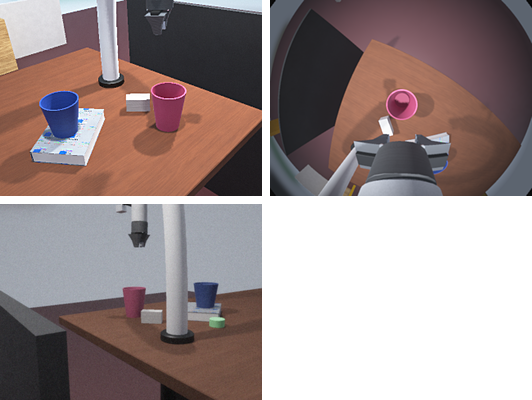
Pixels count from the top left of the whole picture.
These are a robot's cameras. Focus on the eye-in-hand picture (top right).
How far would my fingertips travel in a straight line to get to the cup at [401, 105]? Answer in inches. 9.7
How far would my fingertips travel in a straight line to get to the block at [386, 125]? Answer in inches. 9.0
